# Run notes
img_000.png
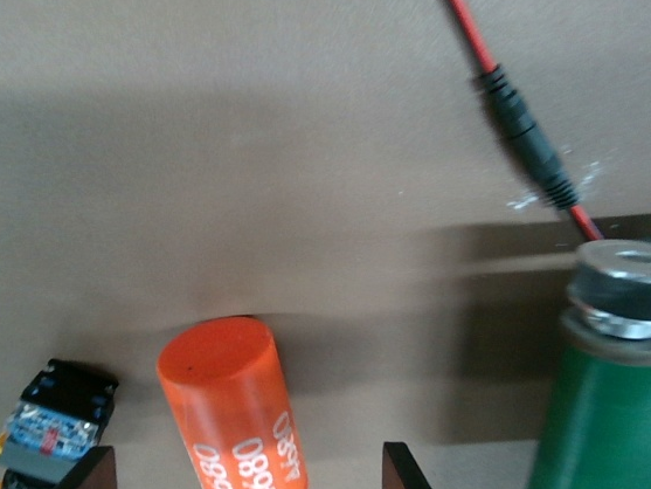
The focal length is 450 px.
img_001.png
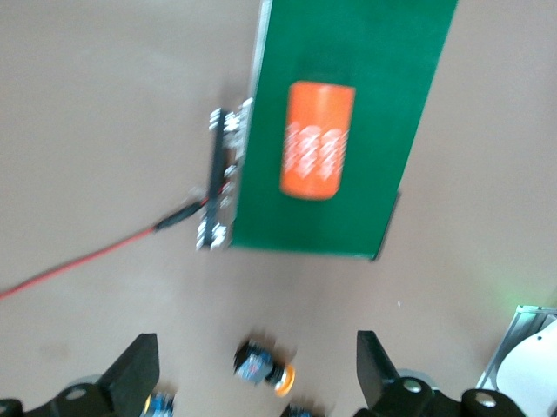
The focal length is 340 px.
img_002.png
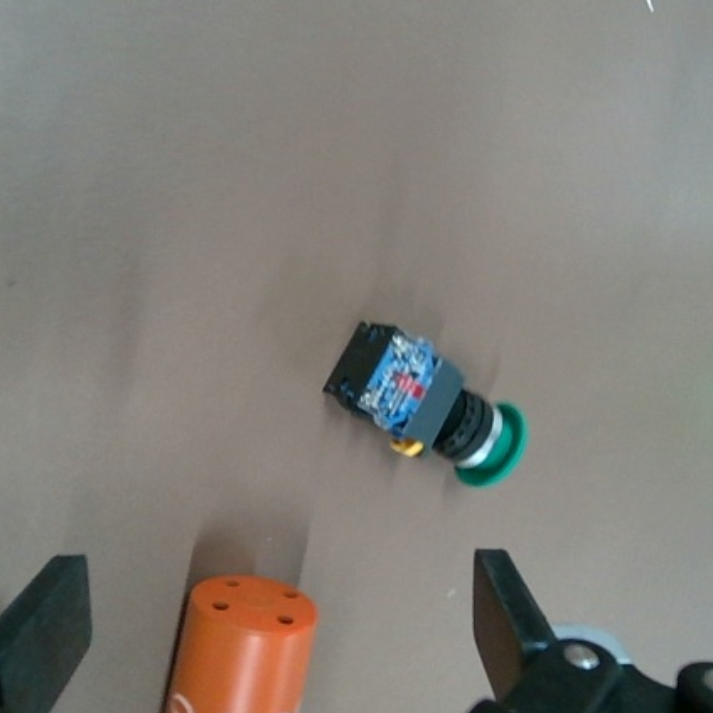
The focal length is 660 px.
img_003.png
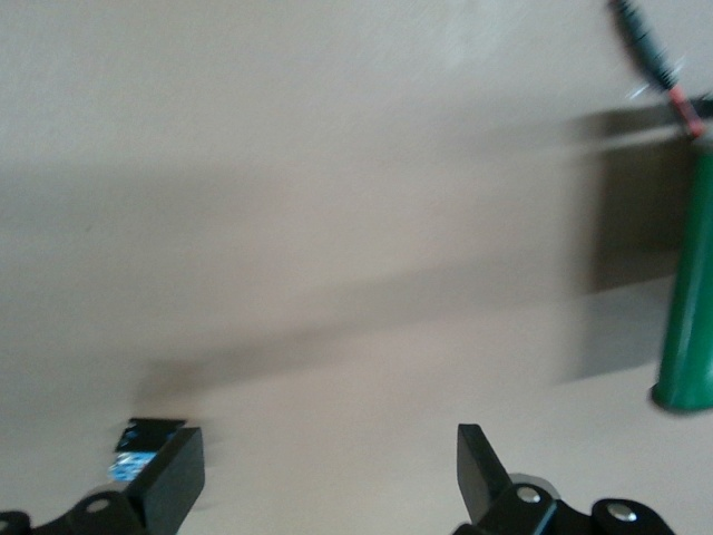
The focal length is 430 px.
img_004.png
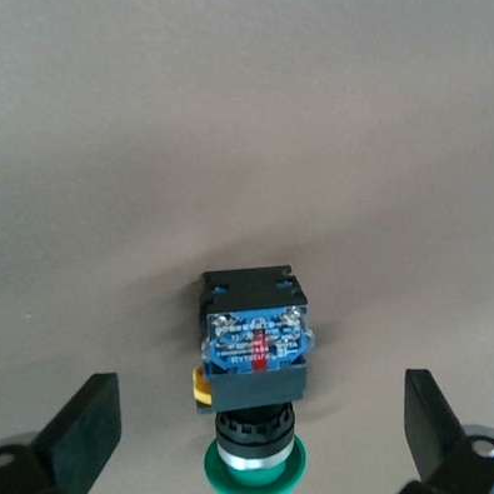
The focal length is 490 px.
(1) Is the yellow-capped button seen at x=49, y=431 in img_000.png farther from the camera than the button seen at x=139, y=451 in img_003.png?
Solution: nope
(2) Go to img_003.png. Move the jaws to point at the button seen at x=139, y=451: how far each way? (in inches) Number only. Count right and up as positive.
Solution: -4.4, -1.7
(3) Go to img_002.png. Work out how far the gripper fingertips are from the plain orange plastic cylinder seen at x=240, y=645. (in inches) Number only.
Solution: 2.5
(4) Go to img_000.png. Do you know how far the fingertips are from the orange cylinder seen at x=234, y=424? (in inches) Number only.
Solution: 0.5
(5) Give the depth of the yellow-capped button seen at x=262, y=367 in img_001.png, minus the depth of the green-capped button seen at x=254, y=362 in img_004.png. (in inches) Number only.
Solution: 10.2
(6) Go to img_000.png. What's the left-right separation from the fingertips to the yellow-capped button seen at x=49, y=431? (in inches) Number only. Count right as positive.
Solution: -3.3
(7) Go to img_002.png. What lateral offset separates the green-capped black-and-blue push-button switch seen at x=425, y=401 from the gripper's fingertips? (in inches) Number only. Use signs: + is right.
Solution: +1.9
